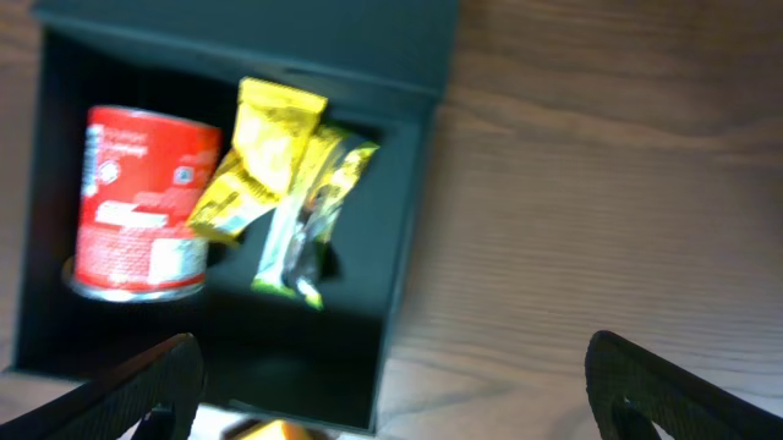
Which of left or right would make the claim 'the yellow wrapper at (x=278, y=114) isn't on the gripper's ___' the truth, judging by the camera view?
right
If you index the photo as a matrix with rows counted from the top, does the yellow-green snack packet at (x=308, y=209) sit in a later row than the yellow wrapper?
yes
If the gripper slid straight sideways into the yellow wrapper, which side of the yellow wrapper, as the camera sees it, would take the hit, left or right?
right
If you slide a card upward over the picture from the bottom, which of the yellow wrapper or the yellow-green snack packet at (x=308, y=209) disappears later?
the yellow wrapper
